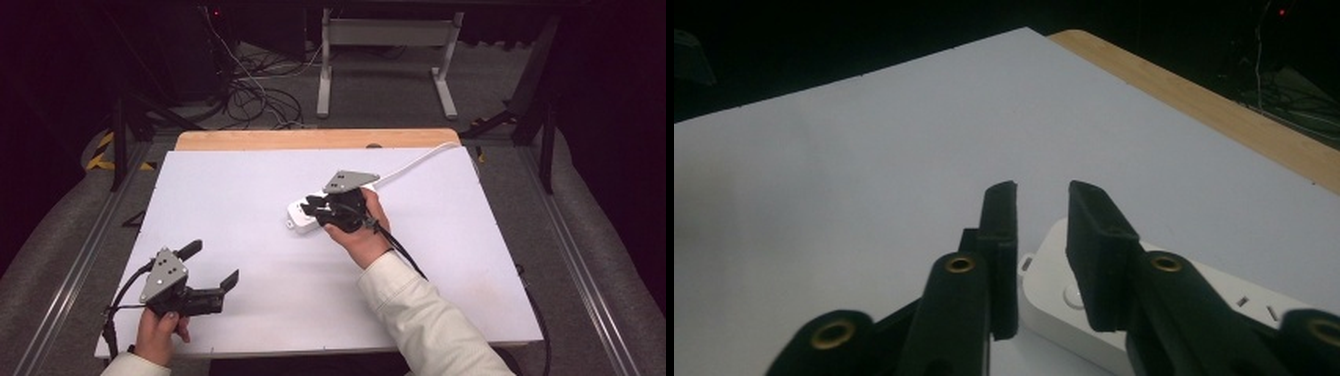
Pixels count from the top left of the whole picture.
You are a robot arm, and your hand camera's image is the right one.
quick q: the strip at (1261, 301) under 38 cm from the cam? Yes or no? yes
